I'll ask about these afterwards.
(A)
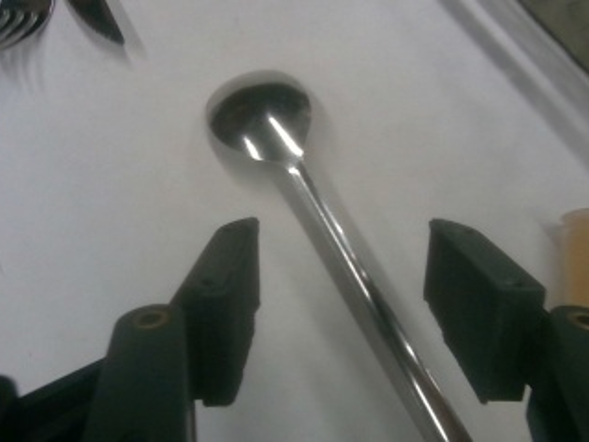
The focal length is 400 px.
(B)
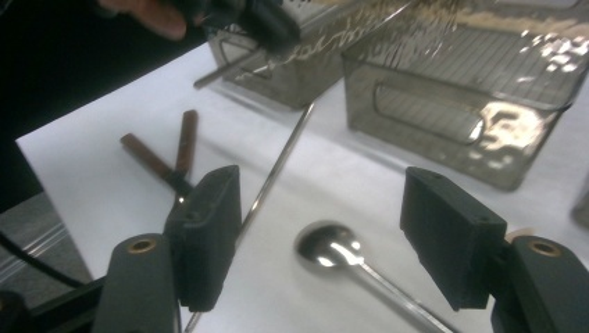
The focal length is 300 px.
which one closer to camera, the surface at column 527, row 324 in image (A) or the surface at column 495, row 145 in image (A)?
The surface at column 527, row 324 in image (A)
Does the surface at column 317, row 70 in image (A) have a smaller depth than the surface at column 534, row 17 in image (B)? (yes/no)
Yes
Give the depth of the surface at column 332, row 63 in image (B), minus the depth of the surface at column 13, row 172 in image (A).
175 millimetres
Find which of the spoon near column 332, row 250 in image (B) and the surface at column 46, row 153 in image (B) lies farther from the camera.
The surface at column 46, row 153 in image (B)
